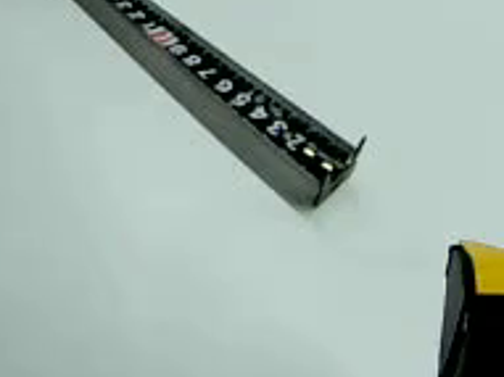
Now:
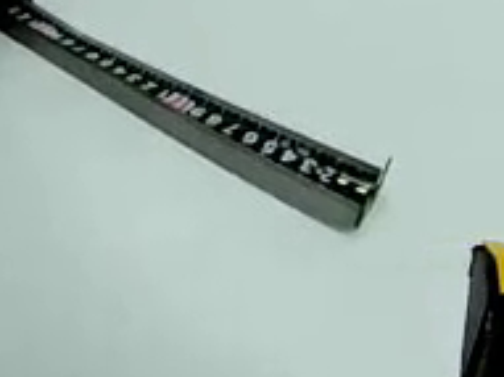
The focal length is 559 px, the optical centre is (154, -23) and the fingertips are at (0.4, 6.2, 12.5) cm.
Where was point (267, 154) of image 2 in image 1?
[237, 106]
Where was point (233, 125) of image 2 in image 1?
[210, 69]
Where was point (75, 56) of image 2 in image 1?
out of view
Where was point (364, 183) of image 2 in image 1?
[332, 159]
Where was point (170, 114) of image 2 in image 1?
[150, 47]
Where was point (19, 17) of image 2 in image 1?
out of view
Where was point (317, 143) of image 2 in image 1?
[293, 106]
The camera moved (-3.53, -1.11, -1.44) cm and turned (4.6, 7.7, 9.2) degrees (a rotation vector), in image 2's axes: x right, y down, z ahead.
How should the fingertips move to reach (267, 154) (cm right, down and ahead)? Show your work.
In image 1: (237, 106)
Lens distortion: significant, but it mostly cancels in the depth
Without the rotation = (237, 106) rotated by (-4.6, -7.7, -9.2) degrees = (186, 143)
Parallax in x = 186 - 267 = -81 px
Pixels from centre = 186 - 154 = 32 px
Depth = (focal length × move right - pixels from centre × move ahead) / parallax = (559 × (-3.53) - 32 × (-1.44)) / (-81) = (-1973.27 - (-46.08)) / (-81) = -1927.19 / (-81) = 23.8 cm
Right of the camera ≈ 5.0 cm
Down from the camera ≈ 7.9 cm
From the fingertips = (right, down, depth) - fingertips = (5.0, 7.9, 23.8) - (0.4, 6.2, 12.5) = (4.6, 1.7, 11.3) cm
Is that point where the fingertips would close? no
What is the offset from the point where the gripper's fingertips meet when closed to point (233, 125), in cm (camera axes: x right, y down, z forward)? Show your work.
In image 1: (210, 69)
Lens distortion: small
Without the rotation = (210, 69) rotated by (-4.6, -7.7, -9.2) degrees = (153, 111)
Parallax in x = 153 - 233 = -80 px
Pixels from centre = 153 - 154 = -1 px
Depth = (focal length × move right - pixels from centre × move ahead) / parallax = (559 × (-3.53) - (-1) × (-1.44)) / (-80) = (-1973.27 - 1.44) / (-80) = -1974.71 / (-80) = 24.7 cm
Right of the camera ≈ 3.6 cm
Down from the camera ≈ 6.7 cm
From the fingertips = (right, down, depth) - fingertips = (3.6, 6.7, 24.7) - (0.4, 6.2, 12.5) = (3.2, 0.5, 12.2) cm
Is that point where the fingertips would close? no
